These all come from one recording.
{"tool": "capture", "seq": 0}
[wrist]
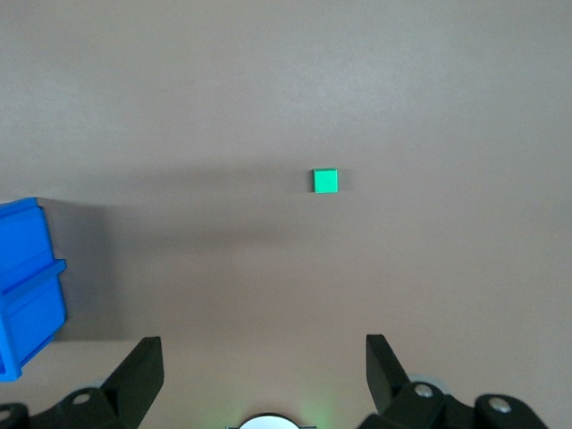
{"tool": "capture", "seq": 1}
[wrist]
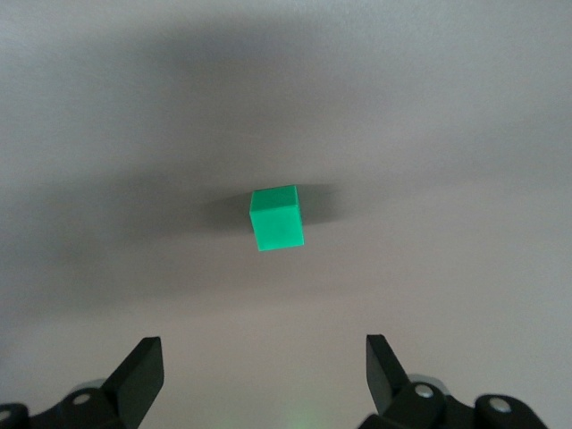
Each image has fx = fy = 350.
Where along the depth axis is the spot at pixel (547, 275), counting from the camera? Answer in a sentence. In this image, the depth of the spot at pixel (547, 275) is roughly 12.5 inches.
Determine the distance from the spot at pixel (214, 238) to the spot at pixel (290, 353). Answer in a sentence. The actual distance between the spot at pixel (214, 238) and the spot at pixel (290, 353) is close to 6.4 inches.
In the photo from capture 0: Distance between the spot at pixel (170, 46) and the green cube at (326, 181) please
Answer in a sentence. The direct distance between the spot at pixel (170, 46) and the green cube at (326, 181) works out to 12.4 inches.
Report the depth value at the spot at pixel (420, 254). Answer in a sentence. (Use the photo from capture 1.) The picture puts the spot at pixel (420, 254) at a depth of 12.1 inches.
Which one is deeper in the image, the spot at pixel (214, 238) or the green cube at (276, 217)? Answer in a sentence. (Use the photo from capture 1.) Seen from the camera, of the green cube at (276, 217) and the spot at pixel (214, 238) the further one is the spot at pixel (214, 238).
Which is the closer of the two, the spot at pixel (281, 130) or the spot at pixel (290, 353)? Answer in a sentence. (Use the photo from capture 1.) Looking at the spot at pixel (281, 130) and the spot at pixel (290, 353), the camera sits closer to the spot at pixel (281, 130).
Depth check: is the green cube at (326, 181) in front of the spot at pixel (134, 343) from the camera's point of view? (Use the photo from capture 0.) yes
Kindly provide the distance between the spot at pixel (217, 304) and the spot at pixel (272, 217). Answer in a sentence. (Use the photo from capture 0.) The real-world distance between the spot at pixel (217, 304) and the spot at pixel (272, 217) is approximately 7.7 inches.
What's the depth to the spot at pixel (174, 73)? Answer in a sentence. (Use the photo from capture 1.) The scene depth at the spot at pixel (174, 73) is 9.1 inches.
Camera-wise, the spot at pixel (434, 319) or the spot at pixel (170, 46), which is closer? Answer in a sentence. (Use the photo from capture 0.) From the camera's viewpoint, the closer of the spot at pixel (434, 319) and the spot at pixel (170, 46) is the spot at pixel (170, 46).
